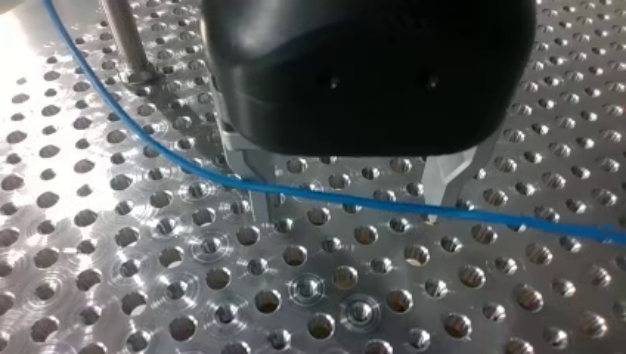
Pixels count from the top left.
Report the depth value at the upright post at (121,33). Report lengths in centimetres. 20.5
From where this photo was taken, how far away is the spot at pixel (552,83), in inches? 9.2
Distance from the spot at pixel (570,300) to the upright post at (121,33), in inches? 8.4
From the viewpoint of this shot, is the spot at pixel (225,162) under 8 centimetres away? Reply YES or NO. NO.
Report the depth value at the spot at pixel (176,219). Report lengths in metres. 0.175
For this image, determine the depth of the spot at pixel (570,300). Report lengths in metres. 0.155
